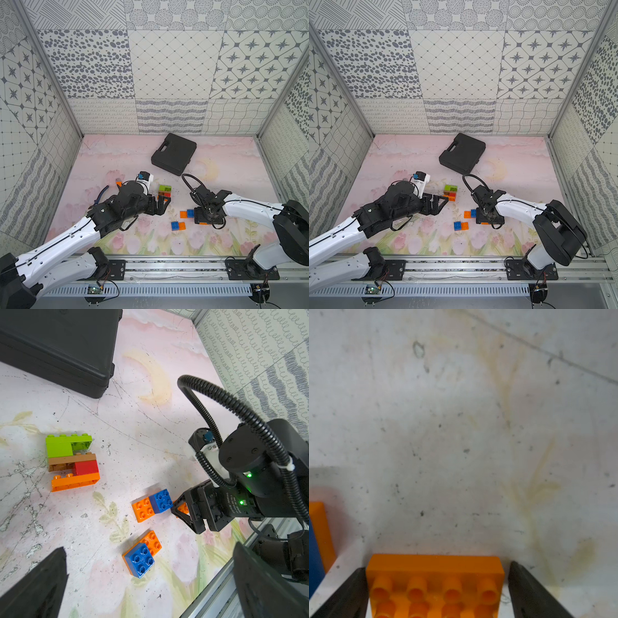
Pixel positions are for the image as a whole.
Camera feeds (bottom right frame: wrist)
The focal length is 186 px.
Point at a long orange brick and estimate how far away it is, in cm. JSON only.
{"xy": [435, 593], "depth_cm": 8.9}
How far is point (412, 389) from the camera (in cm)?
7.0
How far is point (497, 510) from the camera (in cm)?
8.5
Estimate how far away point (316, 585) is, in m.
0.079
